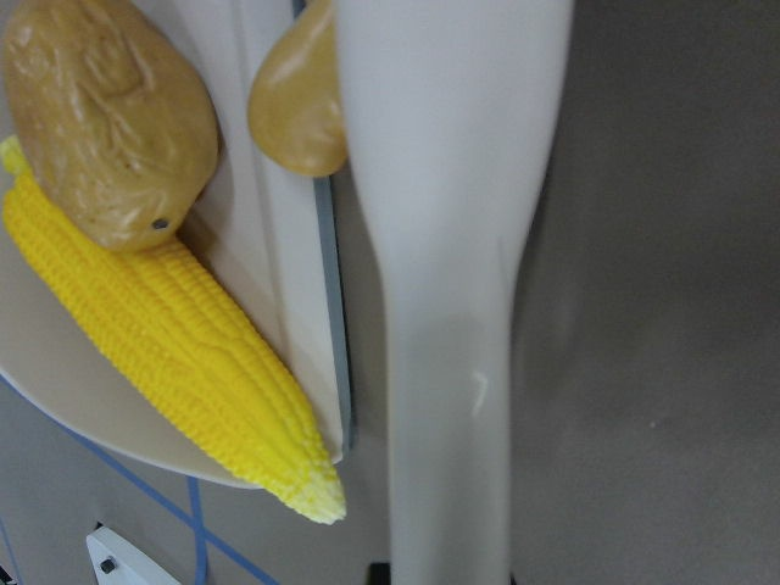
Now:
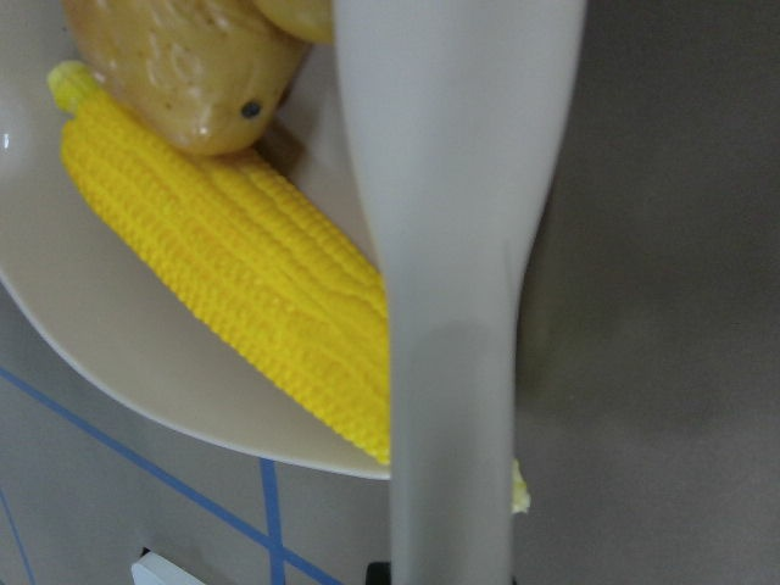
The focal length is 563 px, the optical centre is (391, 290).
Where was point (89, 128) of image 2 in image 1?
[23, 199]
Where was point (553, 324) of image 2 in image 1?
[377, 373]
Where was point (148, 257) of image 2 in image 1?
[65, 304]
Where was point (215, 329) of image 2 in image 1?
[114, 364]
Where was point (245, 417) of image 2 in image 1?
[143, 430]
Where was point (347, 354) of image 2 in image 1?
[207, 392]
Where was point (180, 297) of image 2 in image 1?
[90, 338]
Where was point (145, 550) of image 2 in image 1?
[99, 524]
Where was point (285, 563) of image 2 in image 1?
[207, 543]
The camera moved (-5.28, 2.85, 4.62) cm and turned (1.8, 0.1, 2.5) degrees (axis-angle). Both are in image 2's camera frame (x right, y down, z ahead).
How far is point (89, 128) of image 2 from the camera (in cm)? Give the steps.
In image 1: (23, 199)
Lens distortion: small
Without the rotation = (23, 199) rotated by (-1.8, -0.1, -2.5) degrees = (20, 233)
Parallax in y = 233 − 128 = 105 px
Pixels from centre = 233 − 290 = -57 px
Depth = (focal length × move down − pixels from centre × move ahead) / parallax = (563 × 2.85 − (-57) × 4.62) / 105 = (1604.55 − (-263.34)) / 105 = 1867.89 / 105 = 17.8 cm
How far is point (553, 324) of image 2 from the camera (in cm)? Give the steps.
In image 1: (377, 373)
Lens distortion: small
Without the rotation = (377, 373) rotated by (-1.8, -0.1, -2.5) degrees = (380, 392)
Parallax in x = 380 − 553 = -173 px
Pixels from centre = 380 − 391 = -11 px
Depth = (focal length × move right − pixels from centre × move ahead) / parallax = (563 × (-5.28) − (-11) × 4.62) / (-173) = (-2972.64 − (-50.82)) / (-173) = -2921.82 / (-173) = 16.9 cm
